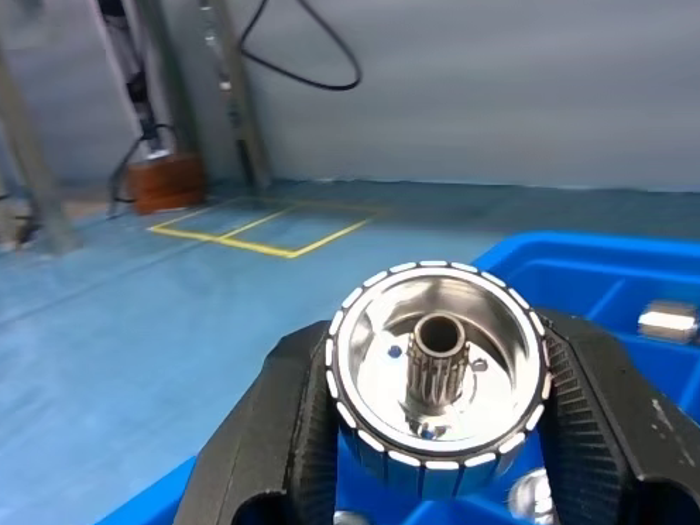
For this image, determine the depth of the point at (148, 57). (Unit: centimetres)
Estimated at 95.9 cm.
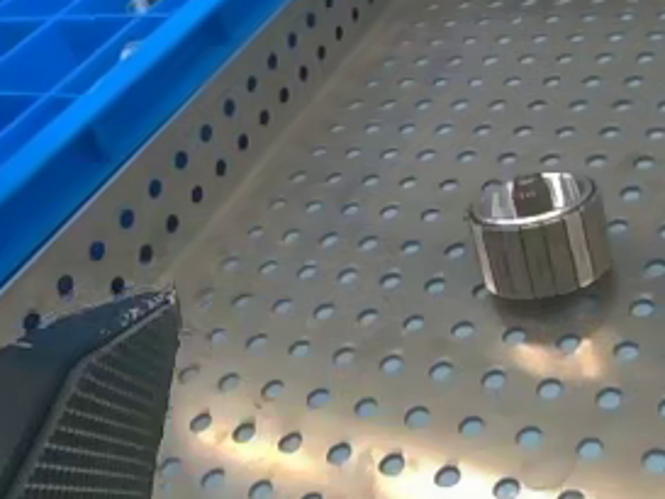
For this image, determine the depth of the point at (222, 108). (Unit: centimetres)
Estimated at 37.3 cm.
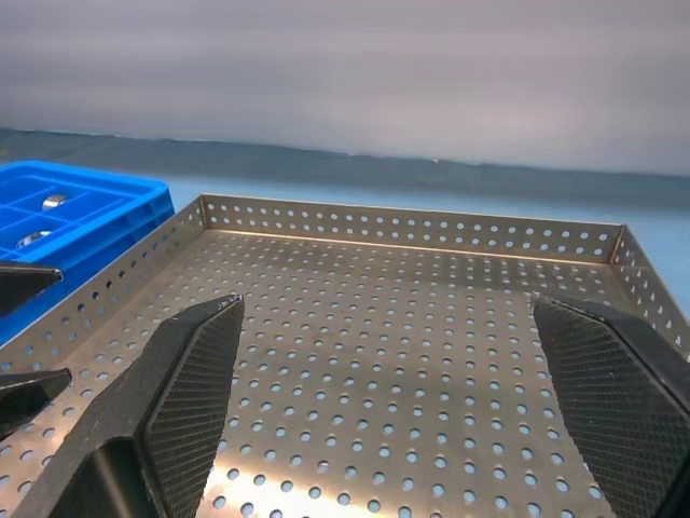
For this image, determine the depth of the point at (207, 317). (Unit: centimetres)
Estimated at 8.2 cm.
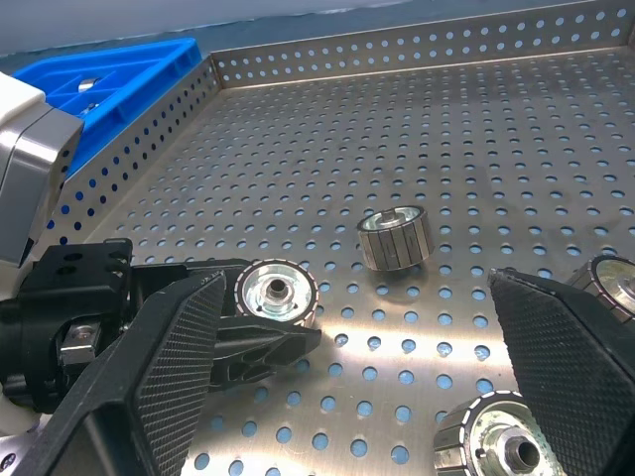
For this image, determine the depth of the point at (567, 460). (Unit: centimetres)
Estimated at 7.2 cm.
